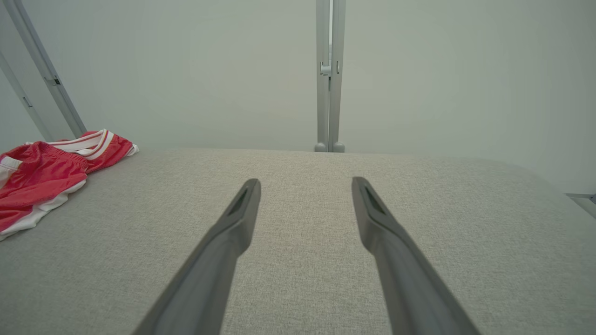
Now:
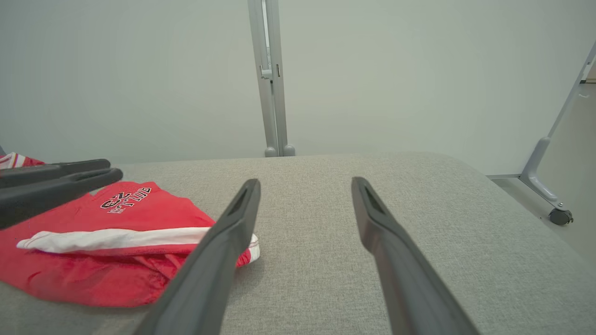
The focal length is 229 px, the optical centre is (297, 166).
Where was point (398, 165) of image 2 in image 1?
[465, 172]
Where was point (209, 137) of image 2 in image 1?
[264, 129]
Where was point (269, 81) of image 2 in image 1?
[327, 77]
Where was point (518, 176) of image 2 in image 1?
[591, 196]
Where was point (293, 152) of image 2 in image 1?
[343, 149]
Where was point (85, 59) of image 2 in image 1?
[162, 51]
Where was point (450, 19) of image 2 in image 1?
[530, 20]
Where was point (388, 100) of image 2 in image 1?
[450, 103]
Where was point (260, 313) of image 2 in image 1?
[335, 296]
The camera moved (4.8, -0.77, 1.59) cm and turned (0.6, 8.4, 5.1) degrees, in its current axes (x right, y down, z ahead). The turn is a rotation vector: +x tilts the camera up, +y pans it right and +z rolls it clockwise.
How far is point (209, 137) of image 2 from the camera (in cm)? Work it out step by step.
Same point in image 1: (264, 129)
Lens distortion: small
With the camera's turn undone = (264, 129) rotated by (-0.6, -8.4, -5.1) degrees = (226, 135)
Parallax in x = 226 - 209 = 17 px
Pixels from centre = 226 - 297 = -71 px
Depth = (focal length * move right - pixels from centre * move ahead) / parallax = (229 * 4.8 - (-71) * 1.59) / 17 = (1099.2 - (-112.89)) / 17 = 1212.09 / 17 = 71.3 cm
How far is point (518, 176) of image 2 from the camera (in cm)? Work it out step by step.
Same point in image 1: (591, 196)
Lens distortion: too large to triangulate
Estimated depth ~ 81.5 cm
